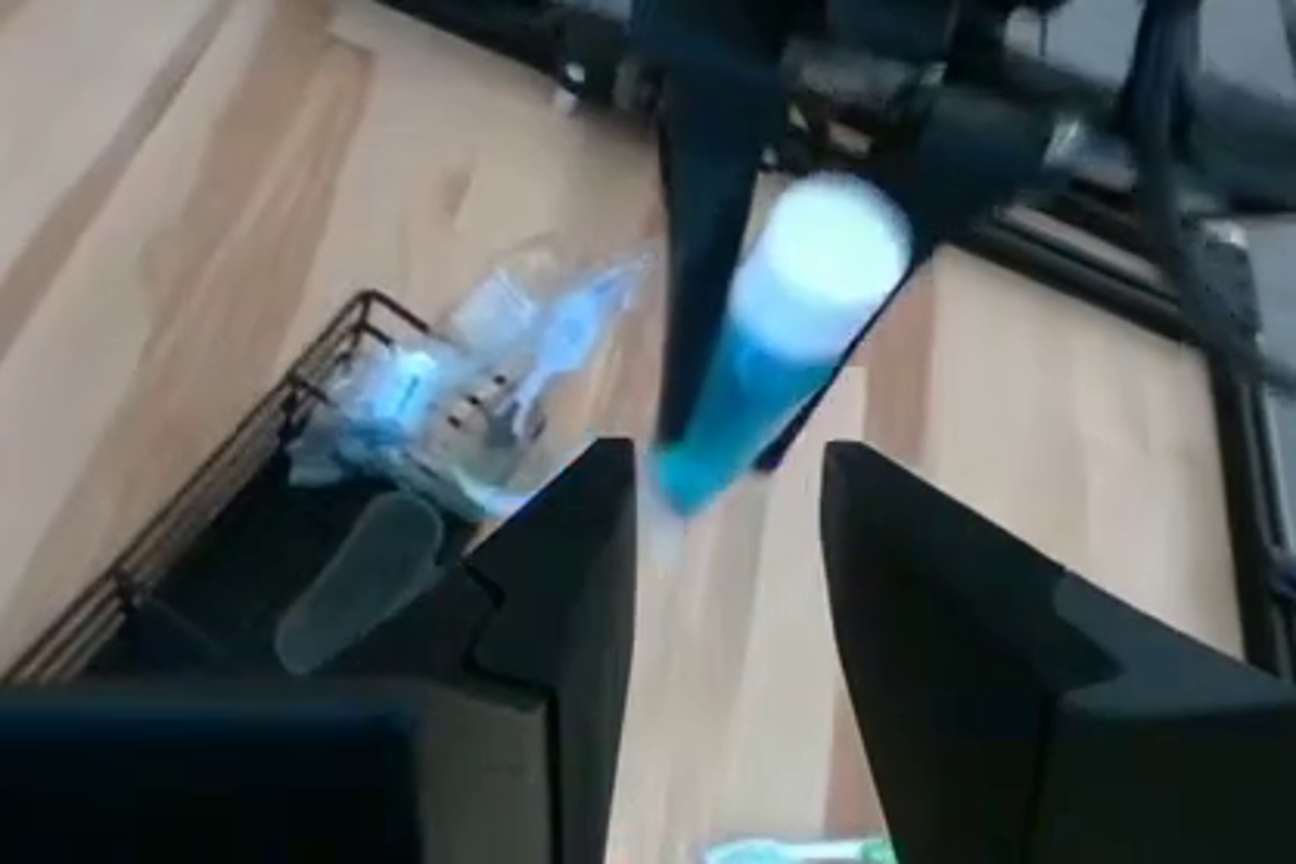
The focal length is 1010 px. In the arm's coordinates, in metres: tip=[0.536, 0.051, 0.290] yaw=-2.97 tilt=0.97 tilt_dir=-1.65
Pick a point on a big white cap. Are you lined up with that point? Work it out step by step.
Big white cap: pixel (775, 337)
Where the gripper would land if lowered straight down: (364, 801)
Gap right in the picture ≈ 0.027 m
Gap up in the picture ≈ 0.042 m
Picture right, in the arm's axes = (cos(yaw), sin(yaw)) = (cos(-2.97), sin(-2.97)) = (-0.985, -0.171)
Picture up, in the arm's axes = (-sin(yaw), cos(yaw)) = (0.171, -0.985)
Move = gap right * picture right + gap up * picture up = 0.027 * (-0.985, -0.171) + 0.042 * (0.171, -0.985) = (-0.019, -0.046) m
Goal = tip + move = (0.536, 0.051) + (-0.019, -0.046) = (0.517, 0.005) m
Length of the move = sqrt((-0.019)^2 + (-0.046)^2) = 0.050 m
Lined up (within 0.02 m)? 0.050 >= 0.02, so no
